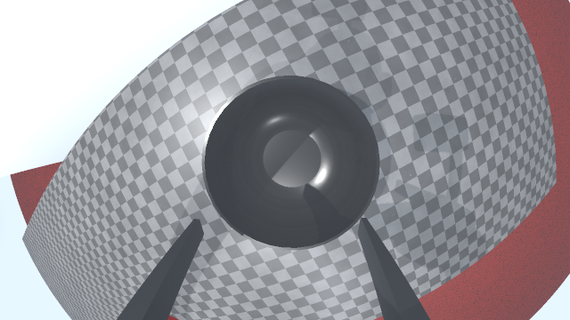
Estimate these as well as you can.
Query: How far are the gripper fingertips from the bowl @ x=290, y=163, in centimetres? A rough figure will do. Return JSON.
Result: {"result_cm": 13}
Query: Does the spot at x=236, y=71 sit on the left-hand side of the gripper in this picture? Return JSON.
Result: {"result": true}
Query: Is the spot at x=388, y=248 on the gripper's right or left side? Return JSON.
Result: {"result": "right"}
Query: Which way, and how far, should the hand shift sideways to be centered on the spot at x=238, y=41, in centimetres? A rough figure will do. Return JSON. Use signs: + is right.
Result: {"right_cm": -6}
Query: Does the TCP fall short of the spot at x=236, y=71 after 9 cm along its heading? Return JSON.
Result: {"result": true}
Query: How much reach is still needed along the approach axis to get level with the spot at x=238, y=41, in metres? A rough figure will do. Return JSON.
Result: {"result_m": 0.17}
